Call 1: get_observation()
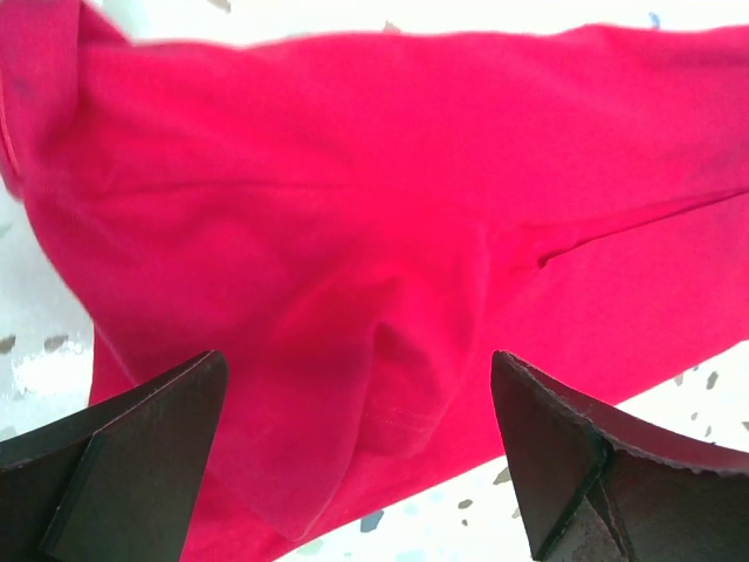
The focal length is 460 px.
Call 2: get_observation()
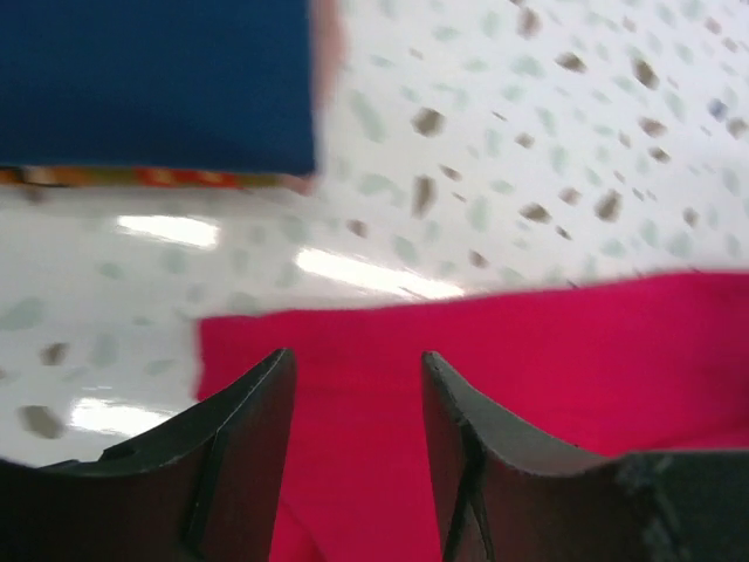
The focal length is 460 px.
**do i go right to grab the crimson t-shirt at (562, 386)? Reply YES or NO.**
YES

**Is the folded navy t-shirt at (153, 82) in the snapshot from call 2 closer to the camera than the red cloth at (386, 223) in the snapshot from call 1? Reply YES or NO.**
YES

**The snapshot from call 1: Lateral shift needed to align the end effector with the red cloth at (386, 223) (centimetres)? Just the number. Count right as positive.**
1.1

